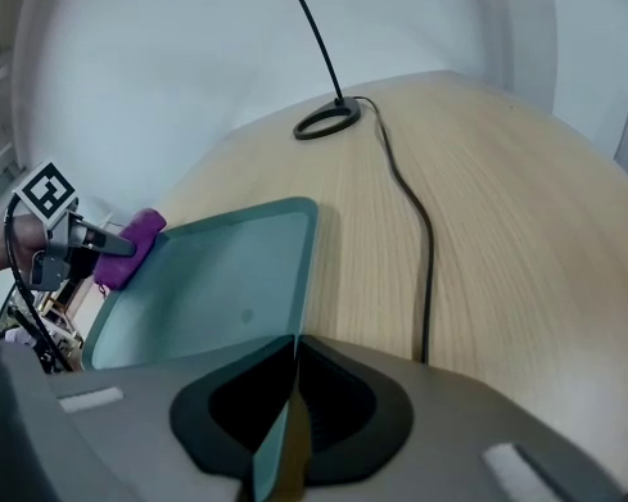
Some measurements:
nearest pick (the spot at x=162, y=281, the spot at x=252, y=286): The spot at x=252, y=286.
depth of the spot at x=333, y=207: 0.187 metres.
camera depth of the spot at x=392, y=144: 0.224 metres.
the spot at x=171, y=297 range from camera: 0.179 metres.
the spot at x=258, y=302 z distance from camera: 0.148 metres.
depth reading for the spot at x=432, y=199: 0.151 metres.
